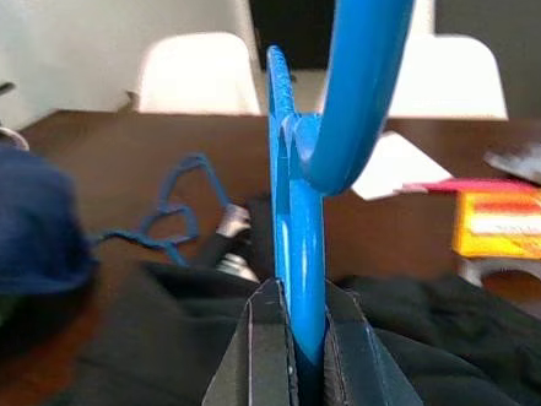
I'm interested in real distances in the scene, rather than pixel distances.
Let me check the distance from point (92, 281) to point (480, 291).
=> around 328 mm
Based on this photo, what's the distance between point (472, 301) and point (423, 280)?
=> around 47 mm
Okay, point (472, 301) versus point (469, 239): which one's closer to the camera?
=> point (472, 301)
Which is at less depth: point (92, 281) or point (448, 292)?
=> point (448, 292)
